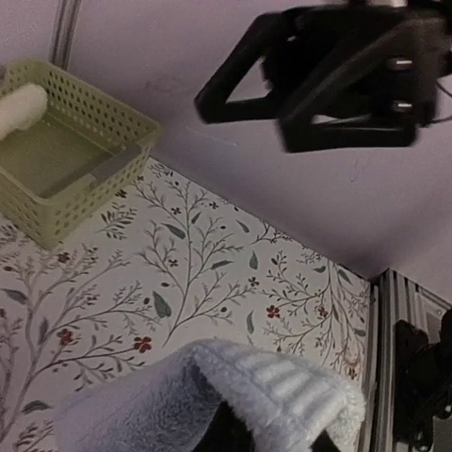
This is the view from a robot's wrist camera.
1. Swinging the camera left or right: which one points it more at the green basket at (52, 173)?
left
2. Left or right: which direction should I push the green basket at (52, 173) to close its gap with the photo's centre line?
right
